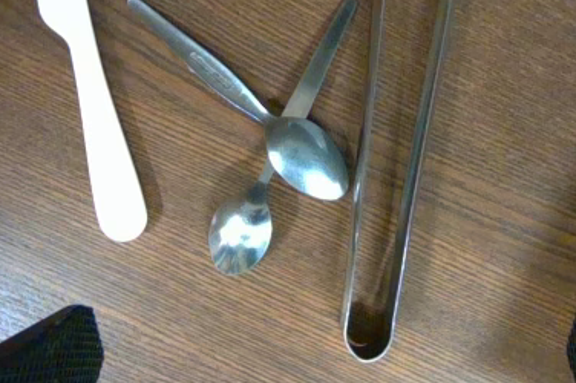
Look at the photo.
### Relative to the long metal handle near <206, 66>, is a rightward gripper move in the camera view a move away from or toward it?
Away from.

### Of the slim metal utensil handle near <369, 350> and the long metal handle near <206, 66>, how many sit further right in the photo than the long metal handle near <206, 66>: none or one?
One.

